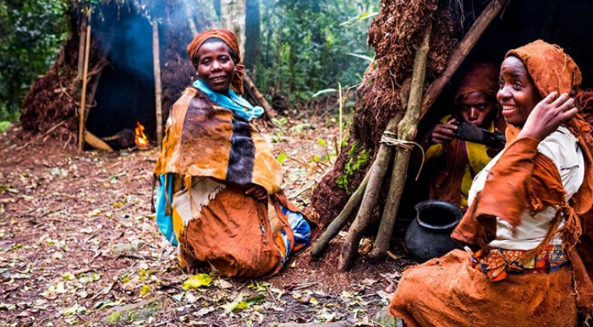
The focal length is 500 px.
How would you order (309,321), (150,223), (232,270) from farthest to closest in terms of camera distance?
(150,223), (232,270), (309,321)

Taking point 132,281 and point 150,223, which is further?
point 150,223

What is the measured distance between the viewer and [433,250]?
3547mm

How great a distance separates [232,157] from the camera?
3.90m

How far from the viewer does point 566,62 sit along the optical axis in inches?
88.7

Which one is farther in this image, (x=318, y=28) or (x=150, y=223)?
(x=318, y=28)

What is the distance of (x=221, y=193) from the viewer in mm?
3961

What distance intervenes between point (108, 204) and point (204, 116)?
316cm

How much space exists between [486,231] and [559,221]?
12.3 inches

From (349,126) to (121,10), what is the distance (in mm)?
6107

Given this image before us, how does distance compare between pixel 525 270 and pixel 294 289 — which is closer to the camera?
pixel 525 270

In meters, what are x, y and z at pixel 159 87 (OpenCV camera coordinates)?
(-2.43, -1.35, 8.92)

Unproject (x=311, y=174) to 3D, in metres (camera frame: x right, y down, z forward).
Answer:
(0.18, 0.13, 6.16)

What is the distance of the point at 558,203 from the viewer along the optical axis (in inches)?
81.6

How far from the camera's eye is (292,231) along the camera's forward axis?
4.23 meters

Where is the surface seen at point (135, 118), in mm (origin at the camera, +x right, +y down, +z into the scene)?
(-3210, -907, 10016)

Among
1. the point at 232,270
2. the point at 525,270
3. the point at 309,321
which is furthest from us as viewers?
the point at 232,270

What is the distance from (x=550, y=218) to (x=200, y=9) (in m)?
8.26

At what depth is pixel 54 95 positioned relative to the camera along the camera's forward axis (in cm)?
919

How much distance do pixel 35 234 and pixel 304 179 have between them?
3070 millimetres

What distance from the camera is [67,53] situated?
9.11 metres

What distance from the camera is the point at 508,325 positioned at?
236cm

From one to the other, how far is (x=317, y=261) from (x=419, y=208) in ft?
2.97
